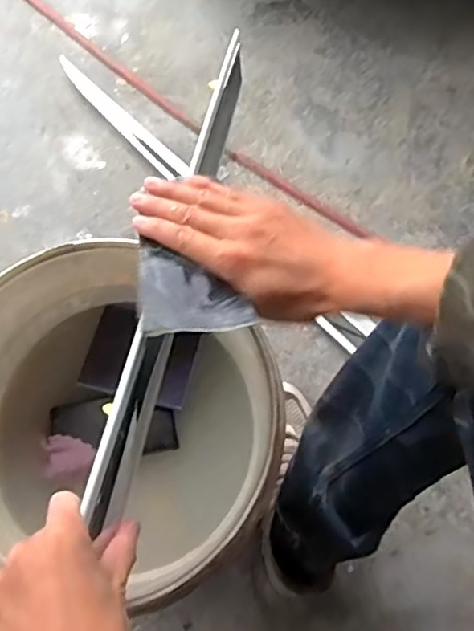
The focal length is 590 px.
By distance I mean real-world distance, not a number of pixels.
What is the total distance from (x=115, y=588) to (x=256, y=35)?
1000mm

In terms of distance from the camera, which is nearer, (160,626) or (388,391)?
(388,391)

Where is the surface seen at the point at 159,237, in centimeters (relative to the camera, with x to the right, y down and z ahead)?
(-5.9, -6.0, 43.8)

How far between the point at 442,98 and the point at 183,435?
2.374 ft

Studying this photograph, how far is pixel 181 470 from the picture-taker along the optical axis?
2.566ft

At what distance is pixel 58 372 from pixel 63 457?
0.14 metres

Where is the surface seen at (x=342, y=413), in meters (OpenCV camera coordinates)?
(0.105, 0.096, 0.644)

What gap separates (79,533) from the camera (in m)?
0.36

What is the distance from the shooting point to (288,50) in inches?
42.09

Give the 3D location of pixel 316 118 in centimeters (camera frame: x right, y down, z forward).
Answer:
(13.7, -34.8, 101.7)

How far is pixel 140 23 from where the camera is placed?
1.07m

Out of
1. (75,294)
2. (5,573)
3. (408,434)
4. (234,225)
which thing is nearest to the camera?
(5,573)

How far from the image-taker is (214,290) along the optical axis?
0.43 m

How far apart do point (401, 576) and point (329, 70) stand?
0.80m

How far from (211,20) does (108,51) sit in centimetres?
20.4

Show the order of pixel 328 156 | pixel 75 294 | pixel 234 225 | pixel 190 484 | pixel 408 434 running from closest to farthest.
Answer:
pixel 234 225
pixel 408 434
pixel 75 294
pixel 190 484
pixel 328 156

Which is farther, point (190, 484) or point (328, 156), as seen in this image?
point (328, 156)

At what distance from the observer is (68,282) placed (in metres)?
0.60

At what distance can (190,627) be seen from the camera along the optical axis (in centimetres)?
78.9

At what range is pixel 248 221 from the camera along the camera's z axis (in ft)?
1.40

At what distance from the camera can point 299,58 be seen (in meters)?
1.06

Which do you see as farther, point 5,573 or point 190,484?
point 190,484

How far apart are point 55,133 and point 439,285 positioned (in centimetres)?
82.2
